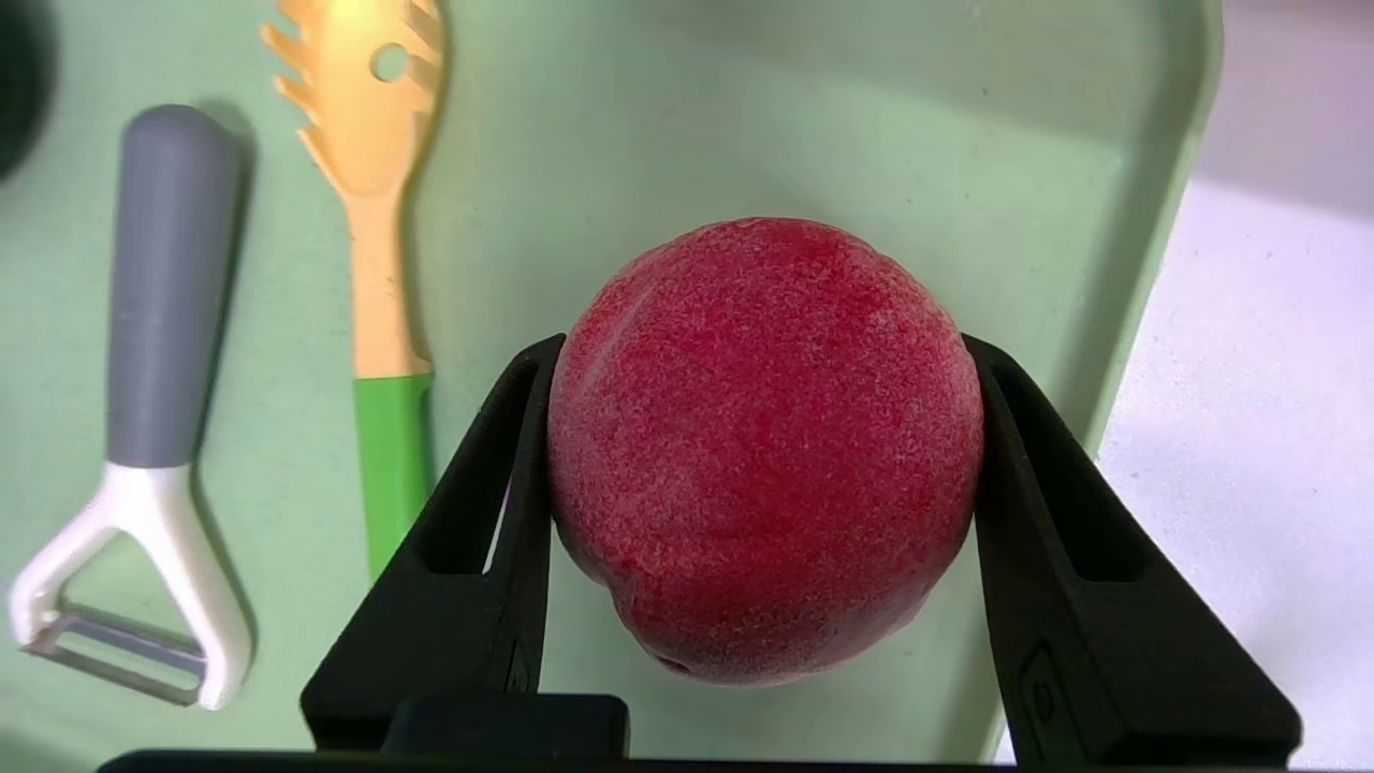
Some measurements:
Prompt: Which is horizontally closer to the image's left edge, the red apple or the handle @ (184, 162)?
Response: The handle.

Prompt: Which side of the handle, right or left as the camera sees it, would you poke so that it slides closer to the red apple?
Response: Left.

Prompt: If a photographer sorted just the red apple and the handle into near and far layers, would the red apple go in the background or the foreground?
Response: The foreground.

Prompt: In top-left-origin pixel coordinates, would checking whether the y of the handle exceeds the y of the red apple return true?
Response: No.

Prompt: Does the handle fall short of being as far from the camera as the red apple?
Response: No.

